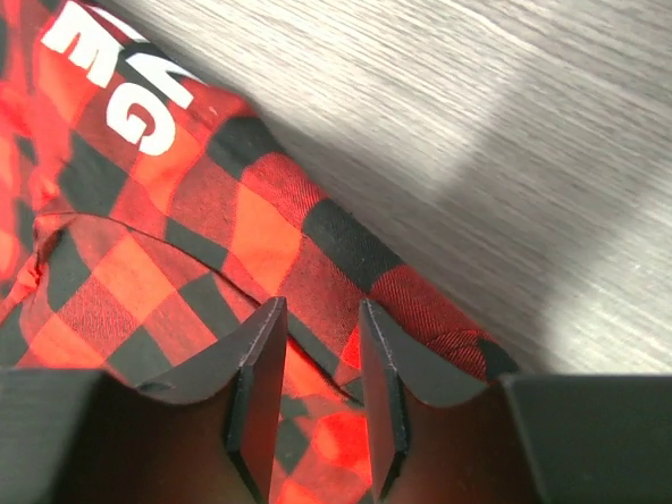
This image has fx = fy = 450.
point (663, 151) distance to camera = 0.153 m
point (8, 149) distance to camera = 0.305 m
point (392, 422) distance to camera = 0.070 m
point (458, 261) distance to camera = 0.193 m
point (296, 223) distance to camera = 0.192 m
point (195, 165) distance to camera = 0.214 m
